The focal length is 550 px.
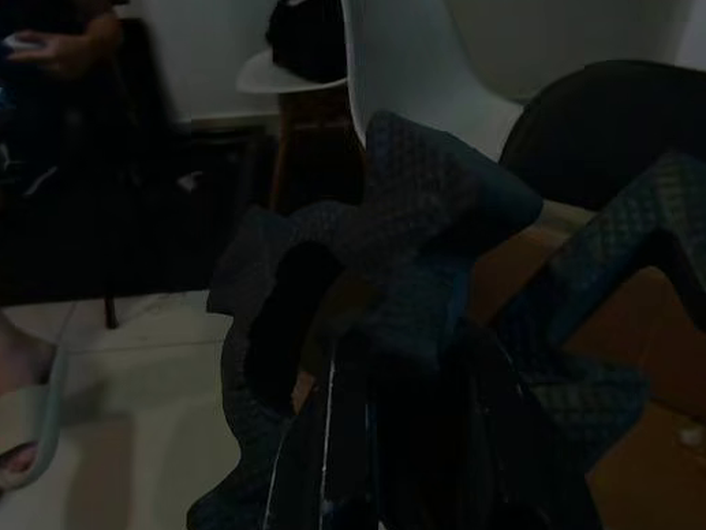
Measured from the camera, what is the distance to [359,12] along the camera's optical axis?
99.9 centimetres

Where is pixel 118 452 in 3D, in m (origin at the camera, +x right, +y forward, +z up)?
(-0.412, 0.991, -0.330)

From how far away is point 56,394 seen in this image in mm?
865

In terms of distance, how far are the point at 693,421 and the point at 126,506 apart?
0.829 m

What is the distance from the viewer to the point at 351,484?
67mm

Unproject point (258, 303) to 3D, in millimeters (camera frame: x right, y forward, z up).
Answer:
(-20, 120, -8)

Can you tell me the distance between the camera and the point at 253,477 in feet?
0.350

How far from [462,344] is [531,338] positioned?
0.023 metres

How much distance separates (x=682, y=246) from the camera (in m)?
0.090

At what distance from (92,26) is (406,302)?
4.229 feet

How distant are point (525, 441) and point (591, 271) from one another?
40mm

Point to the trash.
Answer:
[393, 234]

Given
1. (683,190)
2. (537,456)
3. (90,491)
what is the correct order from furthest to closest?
(90,491)
(683,190)
(537,456)

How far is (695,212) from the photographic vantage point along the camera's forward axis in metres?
0.091

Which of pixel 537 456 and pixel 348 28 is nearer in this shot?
pixel 537 456

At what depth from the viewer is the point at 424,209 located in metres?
0.089

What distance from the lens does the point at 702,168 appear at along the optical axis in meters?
0.095

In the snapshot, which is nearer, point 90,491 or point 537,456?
point 537,456
